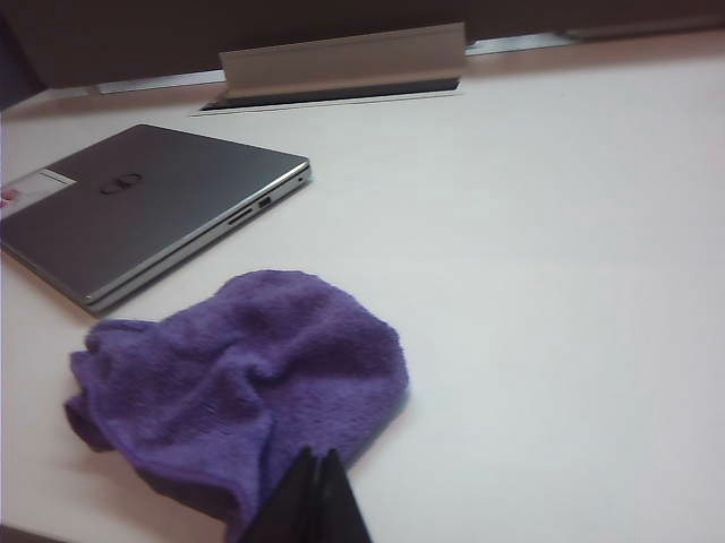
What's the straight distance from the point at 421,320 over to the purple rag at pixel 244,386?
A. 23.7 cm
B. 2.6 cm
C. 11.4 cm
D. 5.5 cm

C

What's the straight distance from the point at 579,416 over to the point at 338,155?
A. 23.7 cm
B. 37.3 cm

B

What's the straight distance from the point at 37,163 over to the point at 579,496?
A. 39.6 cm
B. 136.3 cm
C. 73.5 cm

C

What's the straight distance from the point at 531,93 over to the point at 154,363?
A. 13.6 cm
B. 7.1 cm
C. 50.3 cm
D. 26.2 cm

C

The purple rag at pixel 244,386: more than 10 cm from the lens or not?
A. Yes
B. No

A

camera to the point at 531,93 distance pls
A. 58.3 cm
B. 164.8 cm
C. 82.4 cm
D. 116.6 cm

A

